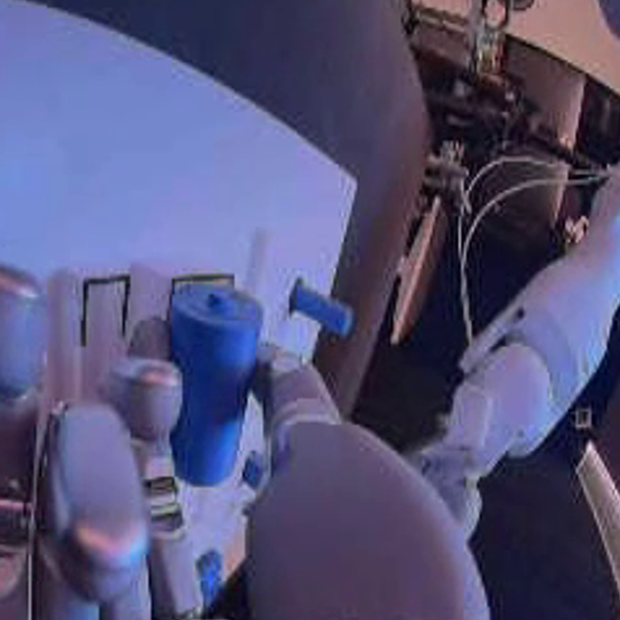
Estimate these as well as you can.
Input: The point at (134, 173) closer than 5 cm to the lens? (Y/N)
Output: N
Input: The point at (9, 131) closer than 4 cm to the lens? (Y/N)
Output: N
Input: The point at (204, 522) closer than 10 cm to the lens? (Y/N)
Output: N
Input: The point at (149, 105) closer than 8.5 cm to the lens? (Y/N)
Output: N
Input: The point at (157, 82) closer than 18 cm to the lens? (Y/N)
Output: Y
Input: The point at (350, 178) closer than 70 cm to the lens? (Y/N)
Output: Y
